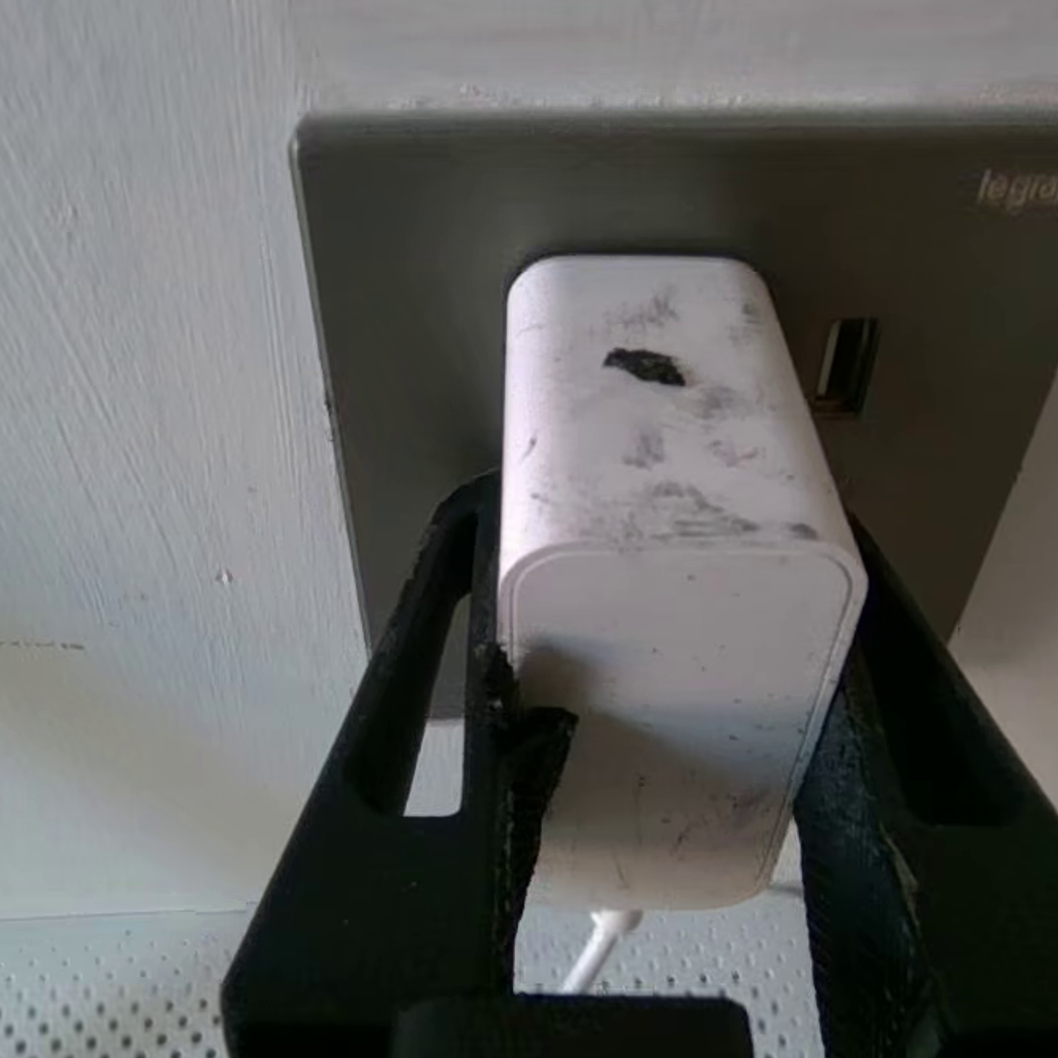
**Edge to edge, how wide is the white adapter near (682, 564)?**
Maybe 3.0 cm.

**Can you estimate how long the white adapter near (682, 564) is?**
Approximately 7.2 cm.

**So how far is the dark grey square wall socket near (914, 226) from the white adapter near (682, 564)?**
Just about 5.4 cm.

